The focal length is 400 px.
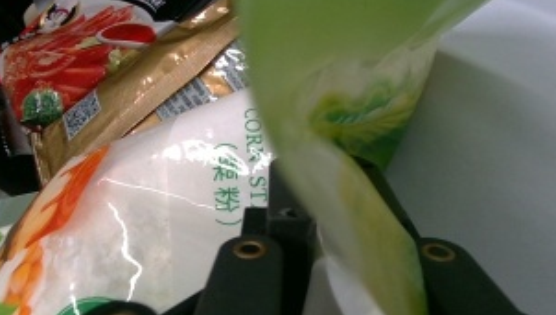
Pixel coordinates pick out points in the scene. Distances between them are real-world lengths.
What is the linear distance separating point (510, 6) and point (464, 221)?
92 mm

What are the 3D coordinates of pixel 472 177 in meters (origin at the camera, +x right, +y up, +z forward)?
(0.062, -0.006, 0.126)

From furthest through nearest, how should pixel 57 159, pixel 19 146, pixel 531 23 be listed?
pixel 19 146
pixel 57 159
pixel 531 23

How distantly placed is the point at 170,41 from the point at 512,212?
0.499 feet

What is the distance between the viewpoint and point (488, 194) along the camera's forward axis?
12.1 centimetres

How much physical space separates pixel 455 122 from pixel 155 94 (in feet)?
0.399

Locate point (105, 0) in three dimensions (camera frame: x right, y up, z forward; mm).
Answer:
(-116, 106, 271)

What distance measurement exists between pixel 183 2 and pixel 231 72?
0.085 m

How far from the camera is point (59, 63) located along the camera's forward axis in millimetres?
225

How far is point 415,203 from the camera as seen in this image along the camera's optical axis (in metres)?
0.130

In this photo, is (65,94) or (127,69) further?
(65,94)

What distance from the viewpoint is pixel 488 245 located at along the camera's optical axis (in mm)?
114

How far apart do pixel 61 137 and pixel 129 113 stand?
41 millimetres

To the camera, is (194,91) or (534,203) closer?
(534,203)

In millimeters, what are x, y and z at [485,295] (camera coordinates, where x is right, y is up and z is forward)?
(31, -21, 60)

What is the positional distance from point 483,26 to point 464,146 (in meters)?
0.055

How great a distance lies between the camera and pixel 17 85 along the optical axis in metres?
0.229

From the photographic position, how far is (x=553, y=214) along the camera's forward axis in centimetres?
11.0

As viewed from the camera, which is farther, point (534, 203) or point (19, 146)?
point (19, 146)

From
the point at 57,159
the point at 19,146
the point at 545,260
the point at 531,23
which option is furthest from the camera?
the point at 19,146

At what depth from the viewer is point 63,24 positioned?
278 millimetres

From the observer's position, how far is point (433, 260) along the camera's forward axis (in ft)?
0.229

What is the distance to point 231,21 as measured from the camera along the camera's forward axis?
0.577 feet
